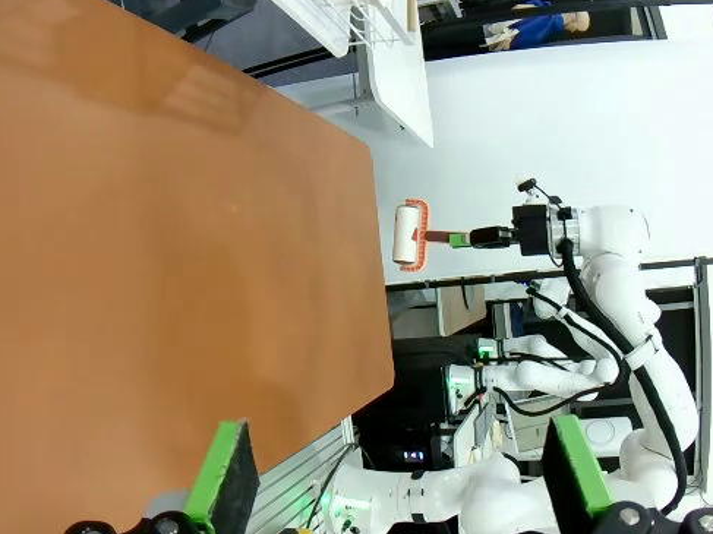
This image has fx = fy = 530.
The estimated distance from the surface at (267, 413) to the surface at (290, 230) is 0.30 metres.
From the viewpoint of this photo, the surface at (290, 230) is 0.86 metres away.
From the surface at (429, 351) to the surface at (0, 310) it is 1.80 metres.
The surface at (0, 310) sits 0.37 metres from the camera.
